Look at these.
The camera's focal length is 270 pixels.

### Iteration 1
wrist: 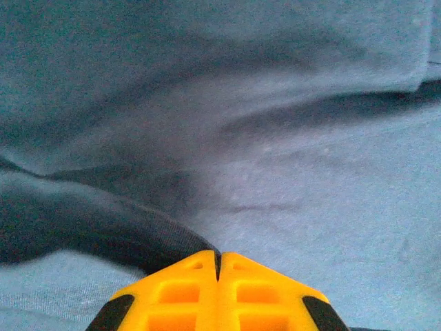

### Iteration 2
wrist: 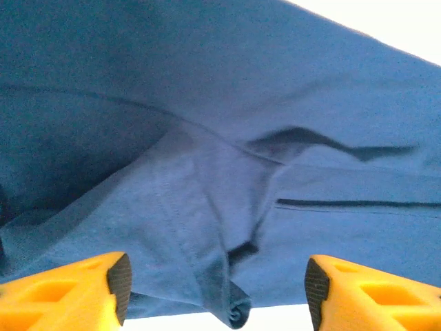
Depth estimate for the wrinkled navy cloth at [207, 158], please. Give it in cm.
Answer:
17.9 cm.
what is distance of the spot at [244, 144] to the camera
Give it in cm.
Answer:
18.5 cm.
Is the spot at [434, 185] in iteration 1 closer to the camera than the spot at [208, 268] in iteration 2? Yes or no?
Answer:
No.
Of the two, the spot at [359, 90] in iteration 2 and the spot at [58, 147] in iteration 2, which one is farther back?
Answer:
The spot at [359, 90] in iteration 2.
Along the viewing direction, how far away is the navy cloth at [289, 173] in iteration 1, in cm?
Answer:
15.1 cm.
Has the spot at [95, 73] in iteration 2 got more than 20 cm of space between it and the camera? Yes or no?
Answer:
No.
